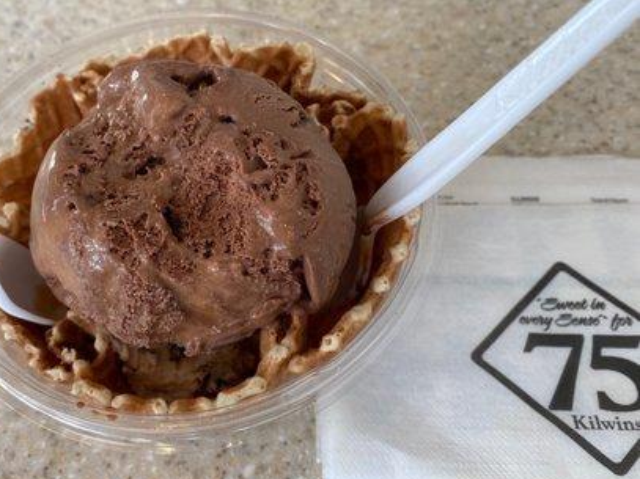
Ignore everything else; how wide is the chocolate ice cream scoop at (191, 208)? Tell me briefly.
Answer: Somewhere near 2.7 in.
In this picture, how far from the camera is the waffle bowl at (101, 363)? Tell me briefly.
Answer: Somewhere near 10.6 in.
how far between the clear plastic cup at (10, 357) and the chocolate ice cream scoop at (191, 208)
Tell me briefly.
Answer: They're about 2.2 in apart.
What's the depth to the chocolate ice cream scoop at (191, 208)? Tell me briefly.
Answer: It's roughly 10.2 in from the lens.
